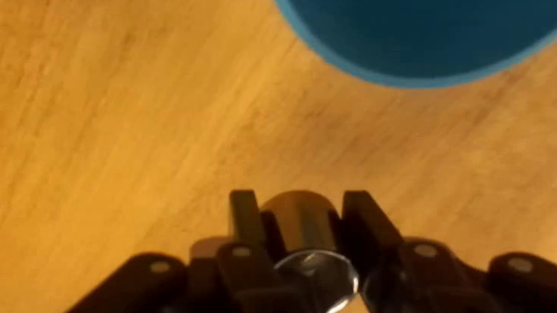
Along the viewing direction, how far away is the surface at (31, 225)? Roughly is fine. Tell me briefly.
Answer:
Somewhere near 0.23 m.
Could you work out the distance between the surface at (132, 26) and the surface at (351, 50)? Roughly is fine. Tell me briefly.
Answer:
approx 0.10 m
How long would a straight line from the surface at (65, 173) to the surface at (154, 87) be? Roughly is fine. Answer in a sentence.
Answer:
The distance is about 0.05 m.
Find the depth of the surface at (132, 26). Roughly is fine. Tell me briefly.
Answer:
Roughly 0.19 m from the viewpoint.
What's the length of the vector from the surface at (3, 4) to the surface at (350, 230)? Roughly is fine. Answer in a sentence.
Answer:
It's about 0.14 m.
